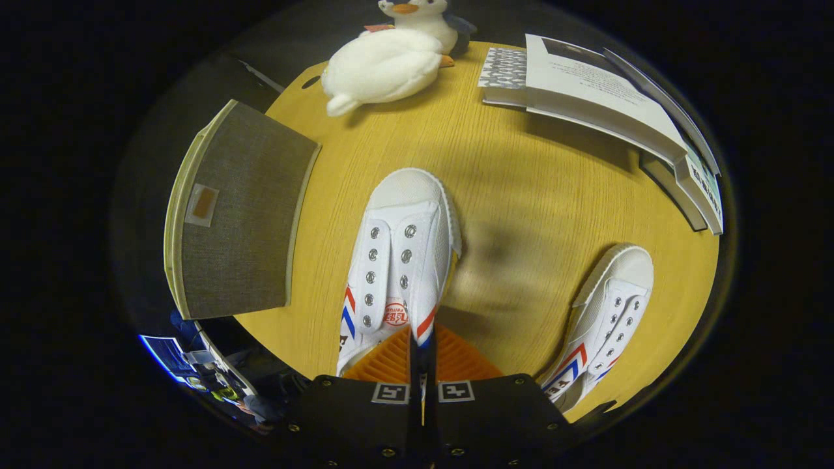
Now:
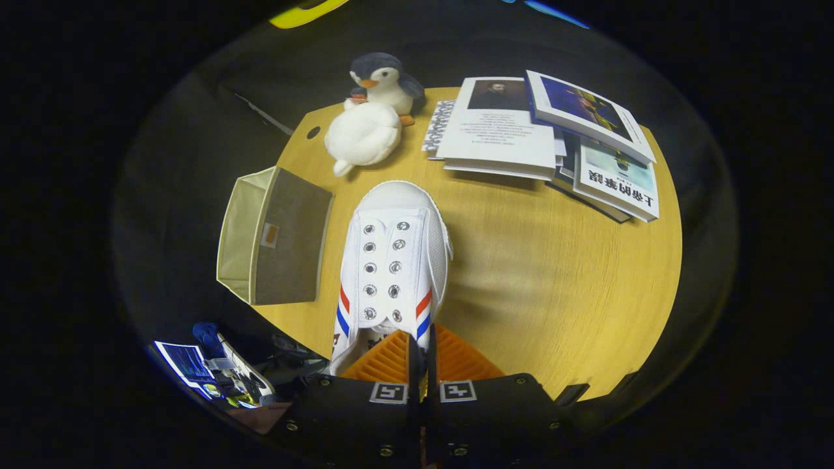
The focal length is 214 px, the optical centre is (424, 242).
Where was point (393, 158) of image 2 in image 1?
[425, 97]
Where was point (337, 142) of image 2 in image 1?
[339, 70]
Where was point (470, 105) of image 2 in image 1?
[551, 52]
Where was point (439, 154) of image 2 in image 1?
[525, 85]
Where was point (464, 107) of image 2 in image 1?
[544, 52]
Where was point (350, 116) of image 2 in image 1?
[367, 39]
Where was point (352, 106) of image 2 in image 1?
[370, 33]
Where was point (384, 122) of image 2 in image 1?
[421, 46]
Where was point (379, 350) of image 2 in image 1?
on the gripper
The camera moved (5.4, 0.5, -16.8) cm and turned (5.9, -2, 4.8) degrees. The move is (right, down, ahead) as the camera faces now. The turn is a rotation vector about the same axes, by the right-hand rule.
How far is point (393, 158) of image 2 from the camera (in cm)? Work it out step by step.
Same point in image 1: (425, 97)
Lens distortion: too large to triangulate
Depth by eye ≈ 41.7 cm
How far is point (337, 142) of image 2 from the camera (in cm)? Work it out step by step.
Same point in image 1: (339, 70)
Lens distortion: too large to triangulate
Depth by eye ≈ 34.8 cm
